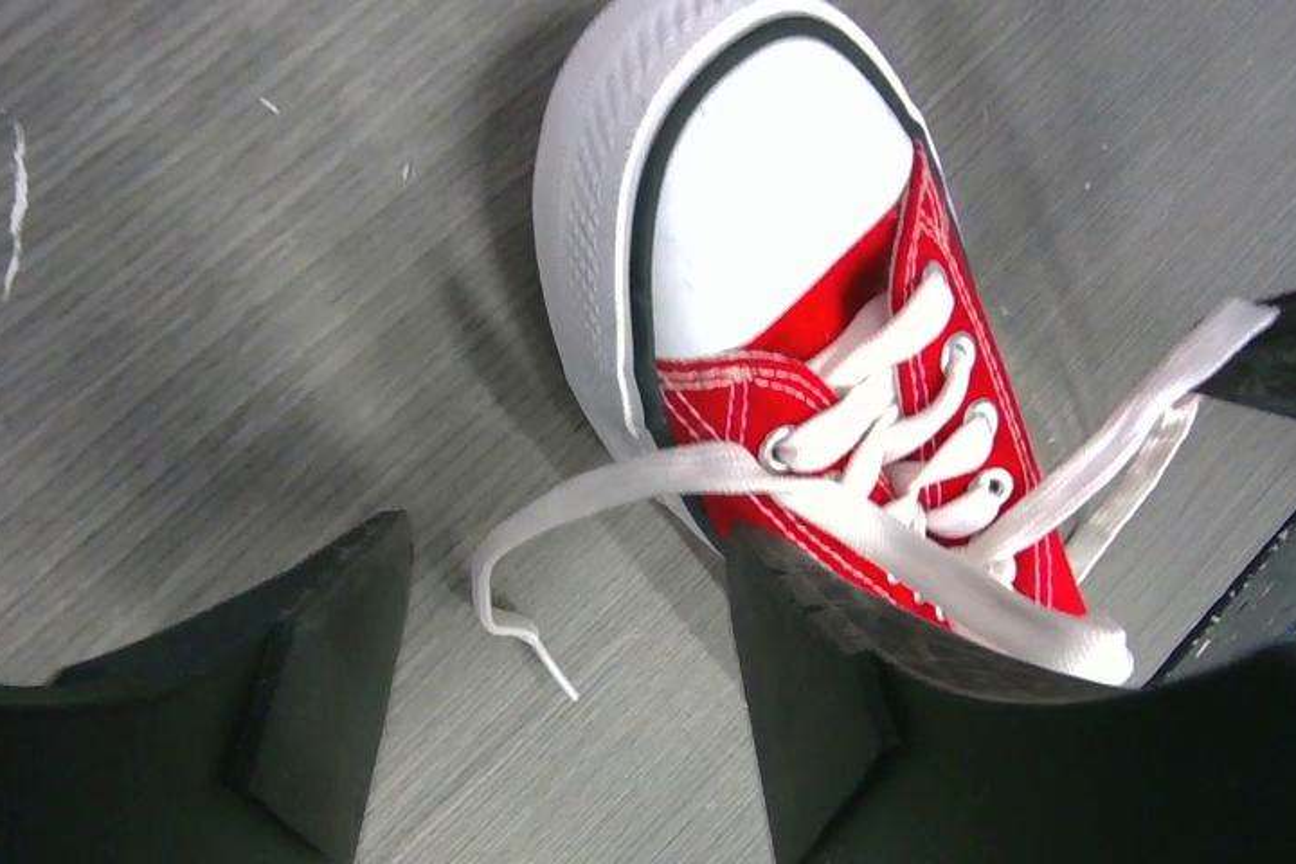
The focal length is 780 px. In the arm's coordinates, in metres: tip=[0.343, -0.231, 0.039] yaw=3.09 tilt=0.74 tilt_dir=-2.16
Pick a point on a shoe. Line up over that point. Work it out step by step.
Shoe: at (789, 377)
Going straight down, the gripper lands at: (518, 492)
Offset right in the picture ≈ 0.036 m
Offset up in the picture ≈ 0.030 m
Picture right, in the arm's axes = (cos(yaw), sin(yaw)) = (cos(3.09), sin(3.09)) = (-0.999, 0.052)
Picture up, in the arm's axes = (-sin(yaw), cos(yaw)) = (-0.052, -0.999)
Move = offset right × picture right + offset up × picture up = 0.036 × (-0.999, 0.052) + 0.030 × (-0.052, -0.999) = (-0.038, -0.028) m
Target = tip + move = (0.343, -0.231) + (-0.038, -0.028) = (0.305, -0.259) m
Length of the move = √((-0.038)² + (-0.028)²) = 0.047 m
Lined up already (within 0.02 m)? 0.047 ≥ 0.02, so no
